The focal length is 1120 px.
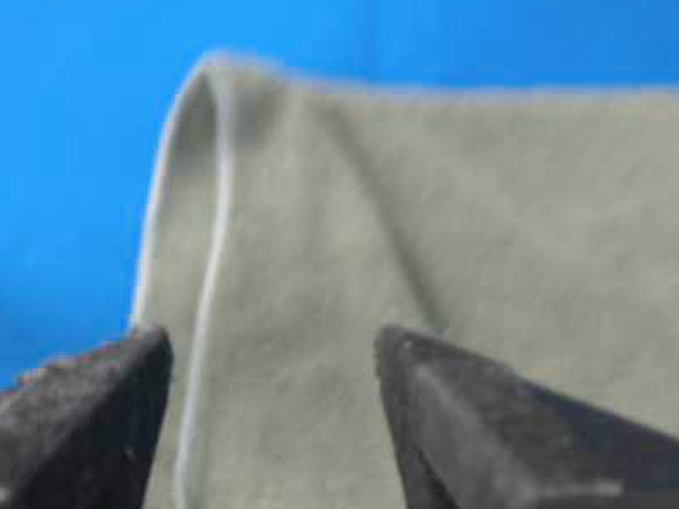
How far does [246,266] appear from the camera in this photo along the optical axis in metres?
0.425

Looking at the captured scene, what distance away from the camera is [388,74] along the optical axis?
0.480 meters

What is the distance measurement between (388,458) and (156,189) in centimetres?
14.2

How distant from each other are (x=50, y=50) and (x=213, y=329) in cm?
15.5

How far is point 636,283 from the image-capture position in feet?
1.400

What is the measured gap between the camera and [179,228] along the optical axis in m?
0.436

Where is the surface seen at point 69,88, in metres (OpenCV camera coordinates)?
(-0.114, -0.071, 0.471)

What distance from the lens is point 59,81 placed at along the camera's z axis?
0.472 m

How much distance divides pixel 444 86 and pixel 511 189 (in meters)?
0.061

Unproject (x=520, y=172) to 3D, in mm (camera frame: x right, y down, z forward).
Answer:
(71, -32, 448)

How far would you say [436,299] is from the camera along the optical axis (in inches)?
16.61

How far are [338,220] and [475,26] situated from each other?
124mm

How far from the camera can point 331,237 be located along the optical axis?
0.426m

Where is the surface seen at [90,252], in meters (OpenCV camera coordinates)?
(-0.098, -0.001, 0.433)

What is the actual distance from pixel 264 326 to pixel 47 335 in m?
0.083

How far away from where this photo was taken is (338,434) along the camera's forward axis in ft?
1.295

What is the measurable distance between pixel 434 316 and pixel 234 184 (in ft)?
0.308

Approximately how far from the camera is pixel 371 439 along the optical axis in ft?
1.289
